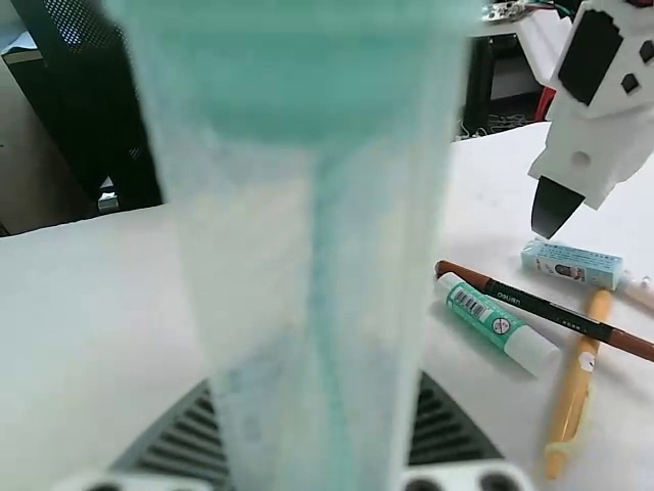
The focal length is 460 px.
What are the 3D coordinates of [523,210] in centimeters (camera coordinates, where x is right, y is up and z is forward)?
(15.1, 2.2, 34.0)

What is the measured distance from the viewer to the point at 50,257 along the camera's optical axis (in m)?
0.327

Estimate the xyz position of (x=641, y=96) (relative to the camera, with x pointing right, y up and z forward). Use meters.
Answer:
(0.135, 0.060, 0.194)

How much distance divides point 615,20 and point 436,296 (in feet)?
0.530

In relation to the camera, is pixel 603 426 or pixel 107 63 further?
pixel 107 63

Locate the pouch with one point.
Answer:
[307,235]

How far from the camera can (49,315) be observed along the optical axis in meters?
0.288

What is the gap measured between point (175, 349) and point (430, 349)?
0.141m

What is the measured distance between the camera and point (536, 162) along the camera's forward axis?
0.237 meters

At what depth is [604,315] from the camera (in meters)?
0.256

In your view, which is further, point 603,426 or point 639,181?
point 639,181

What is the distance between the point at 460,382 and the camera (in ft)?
0.770

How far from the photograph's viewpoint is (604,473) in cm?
19.7

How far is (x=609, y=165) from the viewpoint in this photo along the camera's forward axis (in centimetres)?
21.4

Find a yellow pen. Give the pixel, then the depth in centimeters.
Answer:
(573, 389), 22.1 centimeters

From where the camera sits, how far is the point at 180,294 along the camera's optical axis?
293 mm

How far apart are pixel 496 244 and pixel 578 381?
0.111 meters

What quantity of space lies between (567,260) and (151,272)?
0.262 meters
